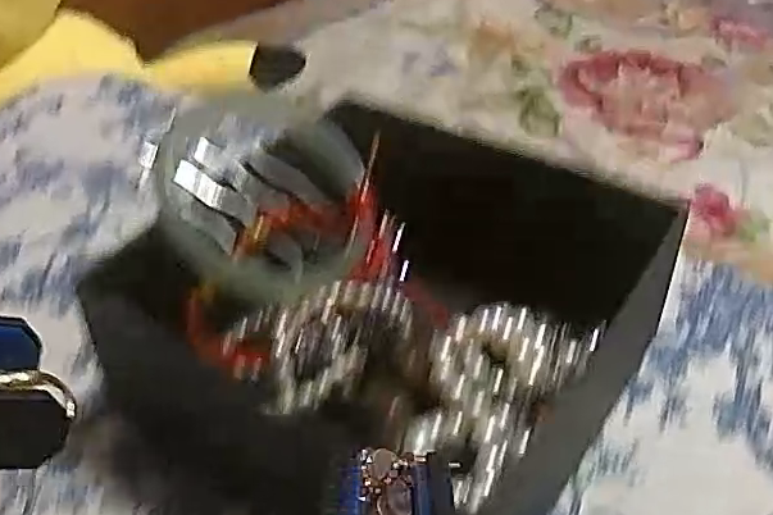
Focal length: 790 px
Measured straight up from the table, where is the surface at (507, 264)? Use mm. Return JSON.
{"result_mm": 18}
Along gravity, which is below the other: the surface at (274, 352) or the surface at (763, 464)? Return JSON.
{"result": "surface at (763, 464)"}
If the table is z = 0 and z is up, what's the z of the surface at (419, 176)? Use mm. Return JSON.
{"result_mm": 38}
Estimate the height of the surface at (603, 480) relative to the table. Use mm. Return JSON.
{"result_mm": 0}
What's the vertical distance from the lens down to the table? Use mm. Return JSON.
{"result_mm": 184}
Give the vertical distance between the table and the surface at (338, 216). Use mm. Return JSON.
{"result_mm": 41}
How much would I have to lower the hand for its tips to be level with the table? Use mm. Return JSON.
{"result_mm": 73}
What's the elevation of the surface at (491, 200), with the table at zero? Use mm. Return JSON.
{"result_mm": 38}
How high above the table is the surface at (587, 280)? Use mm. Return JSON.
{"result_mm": 24}
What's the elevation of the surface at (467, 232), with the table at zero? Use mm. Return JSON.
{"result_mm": 24}
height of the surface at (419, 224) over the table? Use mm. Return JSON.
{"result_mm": 21}
